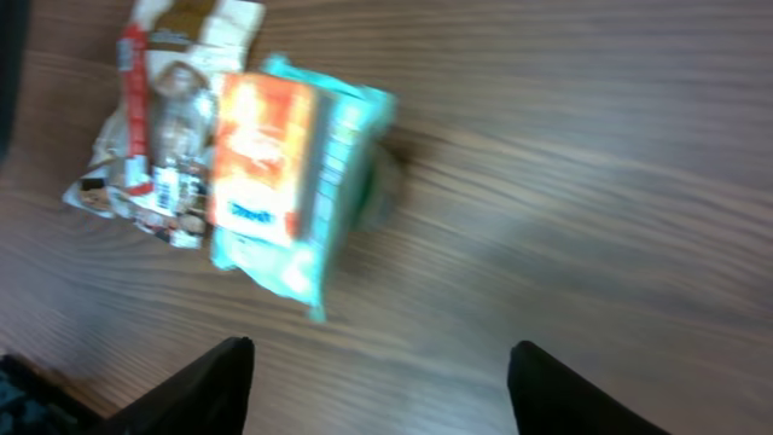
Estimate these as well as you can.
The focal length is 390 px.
Q1. Where would the snack bag located at [184, 44] land, top or bottom, once the image is given a quarter-turn clockwise?
A1. Top.

Q2. Which vertical rule-of-thirds line is the orange snack packet located at [263, 138] farther from: right or left?
A2. Right.

Q3. If the image centre were the origin and the x-axis pointed left, would the snack bag located at [184, 44]'s x value be negative or positive?
A3. Positive.

Q4. Within the frame, could more equal-width items be lined up side by side to the right of the orange snack packet located at [263, 138] than to its left?
A4. Yes.

